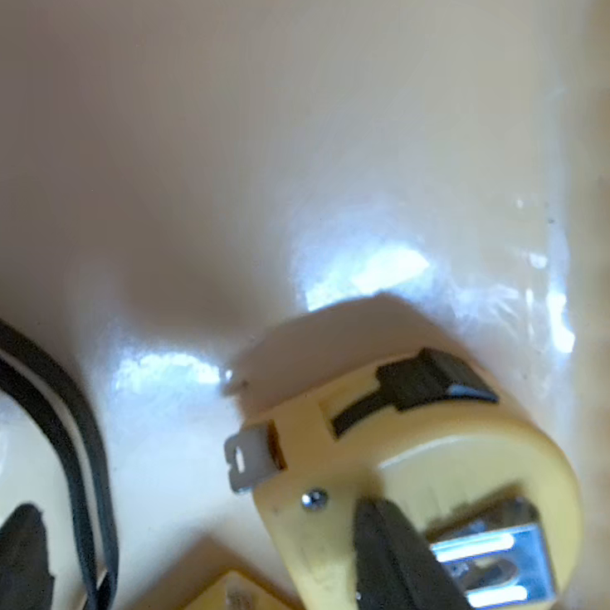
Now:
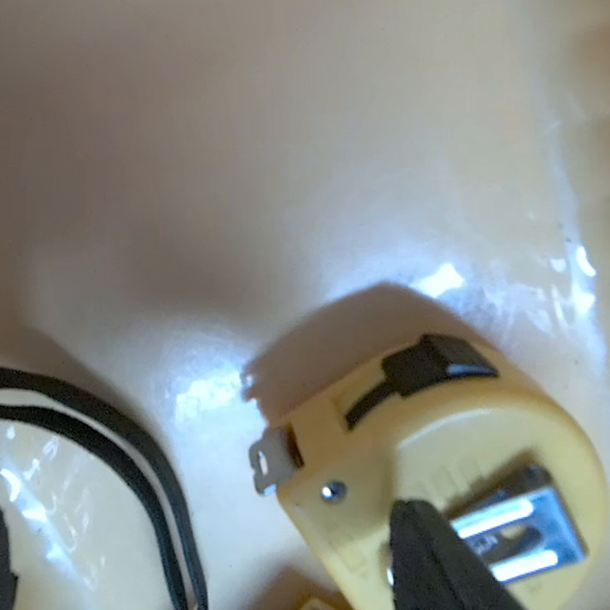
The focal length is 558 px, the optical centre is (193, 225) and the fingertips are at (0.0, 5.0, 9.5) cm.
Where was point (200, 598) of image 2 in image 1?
[110, 561]
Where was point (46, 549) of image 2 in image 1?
out of view
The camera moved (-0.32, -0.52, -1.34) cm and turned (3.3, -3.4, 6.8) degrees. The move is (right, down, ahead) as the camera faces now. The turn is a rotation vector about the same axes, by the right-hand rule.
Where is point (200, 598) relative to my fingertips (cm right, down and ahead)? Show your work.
Match in image 1: (110, 561)
Lens distortion: small, but non-square pixels can throw off triangulation
Depth by eye: about 13.2 cm
Right of the camera: about 0.2 cm
Down from the camera: about 8.3 cm
Offset = (right, down, depth) - fingertips = (0.2, 8.3, 13.2) - (0.0, 5.0, 9.5) = (0.2, 3.3, 3.7) cm
Would the fingertips close on that exact spot? no
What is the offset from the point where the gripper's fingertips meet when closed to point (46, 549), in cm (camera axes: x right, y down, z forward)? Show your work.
Match in image 1: out of view, so can't triangulate
Depth by eye: about 13.2 cm
Right of the camera: about -3.5 cm
Down from the camera: about 7.2 cm
Offset = (right, down, depth) - fingertips = (-3.5, 7.2, 13.2) - (0.0, 5.0, 9.5) = (-3.5, 2.2, 3.7) cm
Would the fingertips close on that exact spot? no
